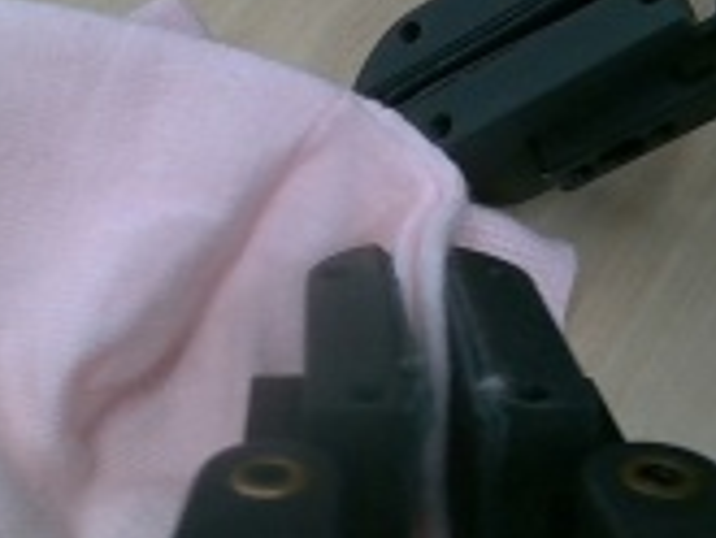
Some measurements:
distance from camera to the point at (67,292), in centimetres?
8.4 cm
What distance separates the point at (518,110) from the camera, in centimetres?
10.6 cm
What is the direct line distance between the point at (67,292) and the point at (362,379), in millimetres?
30 mm
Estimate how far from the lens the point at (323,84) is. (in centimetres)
9.4 cm
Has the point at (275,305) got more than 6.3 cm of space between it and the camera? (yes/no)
yes
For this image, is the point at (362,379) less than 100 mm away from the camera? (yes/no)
yes
